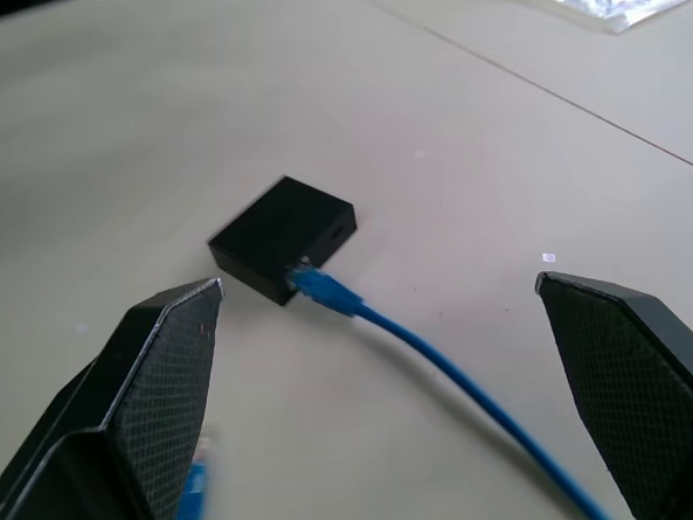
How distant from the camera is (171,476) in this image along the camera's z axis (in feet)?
0.225

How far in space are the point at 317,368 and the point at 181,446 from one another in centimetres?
10.9

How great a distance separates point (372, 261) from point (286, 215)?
45 millimetres

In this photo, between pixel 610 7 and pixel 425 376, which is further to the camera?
pixel 610 7

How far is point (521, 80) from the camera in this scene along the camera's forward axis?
30.1cm

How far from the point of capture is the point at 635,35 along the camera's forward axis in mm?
320

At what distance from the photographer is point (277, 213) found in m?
0.217

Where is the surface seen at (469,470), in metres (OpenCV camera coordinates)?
(0.039, 0.067, 0.146)

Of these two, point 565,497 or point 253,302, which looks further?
point 253,302

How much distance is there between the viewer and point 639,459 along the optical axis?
6.8 centimetres

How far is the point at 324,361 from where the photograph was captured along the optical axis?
0.181 metres

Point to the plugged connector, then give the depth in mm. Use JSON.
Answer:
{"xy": [321, 289], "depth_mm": 190}

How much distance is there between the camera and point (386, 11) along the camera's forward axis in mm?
397

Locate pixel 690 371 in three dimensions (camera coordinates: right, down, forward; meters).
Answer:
(0.046, 0.015, 0.061)

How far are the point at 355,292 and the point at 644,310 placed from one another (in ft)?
0.451

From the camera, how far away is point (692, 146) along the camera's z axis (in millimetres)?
237

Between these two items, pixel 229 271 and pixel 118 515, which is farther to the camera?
pixel 229 271
